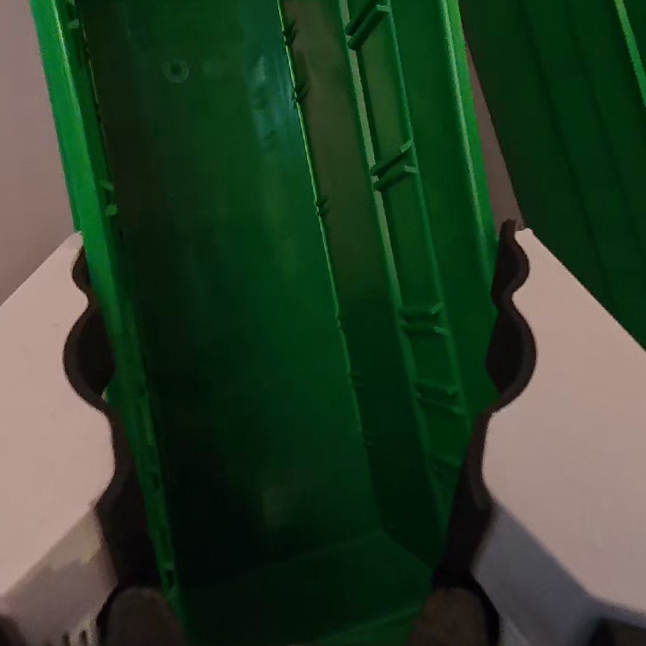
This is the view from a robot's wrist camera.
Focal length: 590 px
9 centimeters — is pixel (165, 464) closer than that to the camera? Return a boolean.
false
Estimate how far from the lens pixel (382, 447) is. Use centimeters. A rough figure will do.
23
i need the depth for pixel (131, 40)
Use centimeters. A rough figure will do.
21
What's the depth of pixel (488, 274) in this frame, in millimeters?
152
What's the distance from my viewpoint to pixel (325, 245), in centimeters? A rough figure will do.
23
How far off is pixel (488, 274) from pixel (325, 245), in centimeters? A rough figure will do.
9
